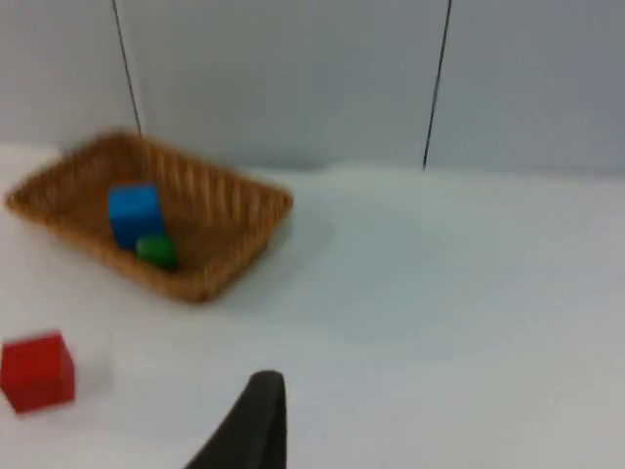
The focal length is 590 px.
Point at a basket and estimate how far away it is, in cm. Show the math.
Position in the image: (225, 210)
Edge pixels: (35, 172), (259, 255)
Size in pixels = sqrt((259 - 35)^2 + (255 - 172)^2) = 239 px
Physical size ≈ 28.5 cm
Depth = focal length * physical size / size in pixels = 590 * 28.5 / 239 = 70.4 cm
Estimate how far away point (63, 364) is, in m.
0.506
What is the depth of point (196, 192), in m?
0.737
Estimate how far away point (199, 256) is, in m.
0.664
